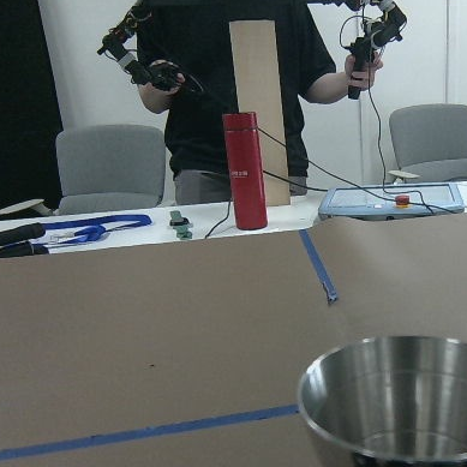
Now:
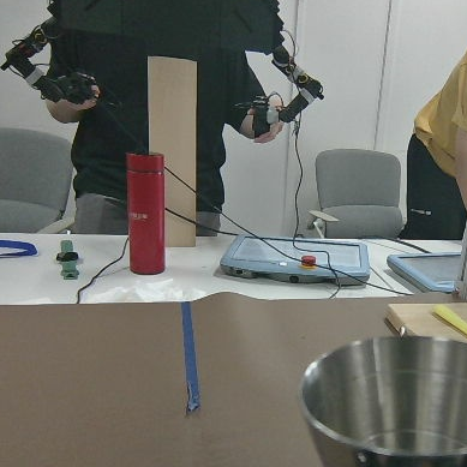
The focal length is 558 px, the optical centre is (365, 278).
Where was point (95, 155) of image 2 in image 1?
[187, 134]
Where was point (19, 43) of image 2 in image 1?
[114, 30]
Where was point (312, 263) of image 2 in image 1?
[406, 201]
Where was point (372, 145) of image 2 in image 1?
[444, 100]
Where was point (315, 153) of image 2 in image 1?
[387, 113]
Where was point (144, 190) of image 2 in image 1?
[242, 147]
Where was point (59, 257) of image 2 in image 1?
[172, 223]
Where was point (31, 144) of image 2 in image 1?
[126, 137]
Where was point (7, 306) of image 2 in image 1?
[147, 245]
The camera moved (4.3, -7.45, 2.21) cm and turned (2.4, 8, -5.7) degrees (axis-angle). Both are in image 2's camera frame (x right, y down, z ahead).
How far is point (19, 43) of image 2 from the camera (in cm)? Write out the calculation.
Same point in image 1: (114, 30)
Lens distortion: small
Without the rotation = (114, 30) rotated by (-2.4, -8, 5.7) degrees = (47, 12)
Shift in y = 12 - 43 = -31 px
Pixels from centre = 12 - 278 = -266 px
Depth = (focal length × move down - pixels from centre × move ahead) / shift = (558 × (-7.45) - (-266) × 2.21) / (-31) = (-4157.1 - (-587.86)) / (-31) = -3569.24 / (-31) = 115.1 cm
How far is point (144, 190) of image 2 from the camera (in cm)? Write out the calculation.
Same point in image 1: (242, 147)
Lens distortion: small
Without the rotation = (242, 147) rotated by (-2.4, -8, 5.7) degrees = (172, 151)
Shift in y = 151 - 190 = -39 px
Pixels from centre = 151 - 278 = -127 px
Depth = (focal length × move down - pixels from centre × move ahead) / shift = (558 × (-7.45) - (-127) × 2.21) / (-39) = (-4157.1 - (-280.67)) / (-39) = -3876.43 / (-39) = 99.4 cm
